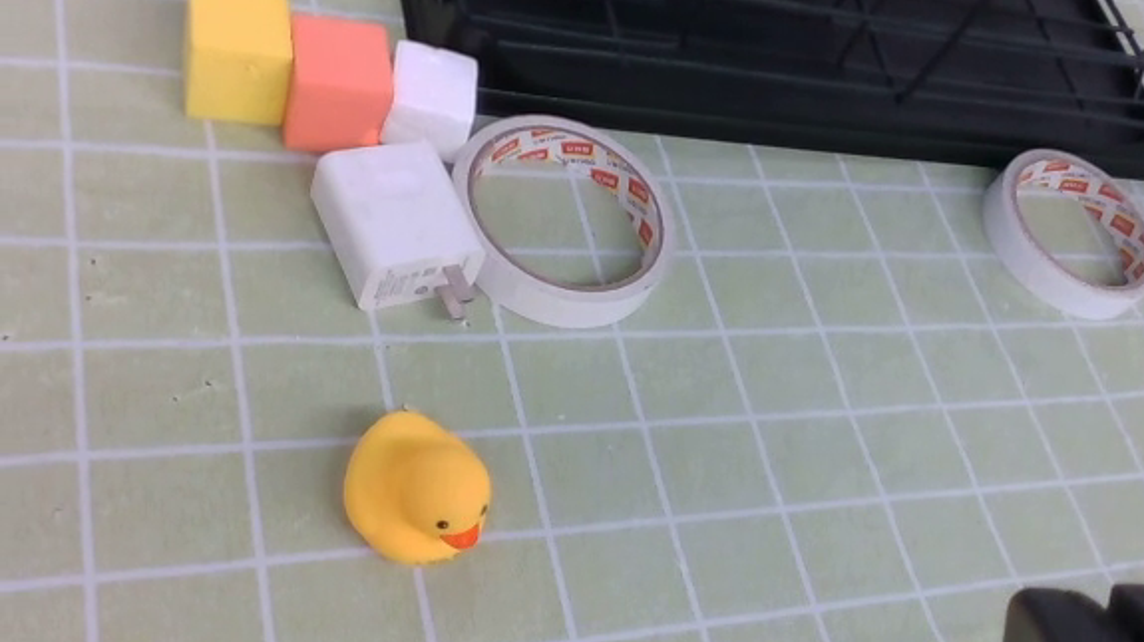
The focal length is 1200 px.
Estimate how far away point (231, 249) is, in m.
0.427
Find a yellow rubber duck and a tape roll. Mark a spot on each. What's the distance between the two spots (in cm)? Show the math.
Yellow rubber duck: pixel (418, 487), depth ≈ 37.1 cm
Tape roll: pixel (514, 140), depth ≈ 48.6 cm
Gap in the image plane ≈ 13.2 cm
Depth gap = 48.6 - 37.1 = 11.5 cm
Distance = √(gap in the image plane² + depth gap²) = √(13.2² + 11.5²) = 17.5 cm
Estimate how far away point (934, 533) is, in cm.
48.0
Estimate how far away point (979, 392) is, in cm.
53.1
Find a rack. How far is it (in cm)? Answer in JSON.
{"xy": [878, 58], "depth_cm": 59.4}
